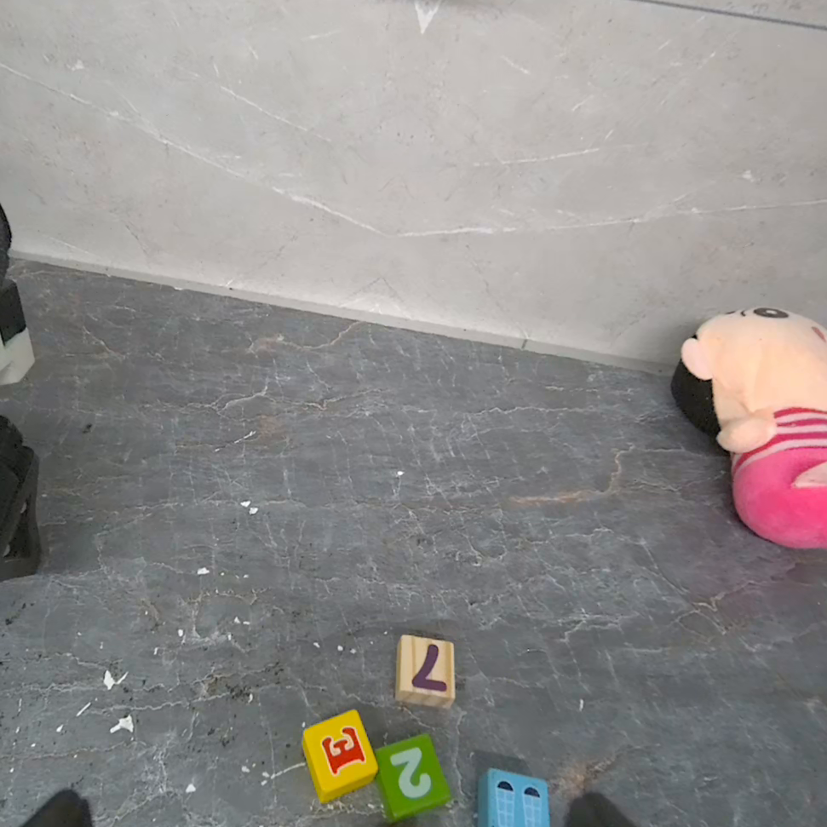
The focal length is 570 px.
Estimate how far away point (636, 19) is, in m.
0.37
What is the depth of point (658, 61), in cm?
38.5
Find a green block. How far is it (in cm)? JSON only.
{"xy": [416, 792], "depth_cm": 27.0}
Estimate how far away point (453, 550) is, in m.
0.37
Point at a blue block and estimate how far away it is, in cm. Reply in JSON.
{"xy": [513, 802], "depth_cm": 26.8}
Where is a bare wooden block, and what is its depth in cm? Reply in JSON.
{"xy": [427, 678], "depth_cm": 30.5}
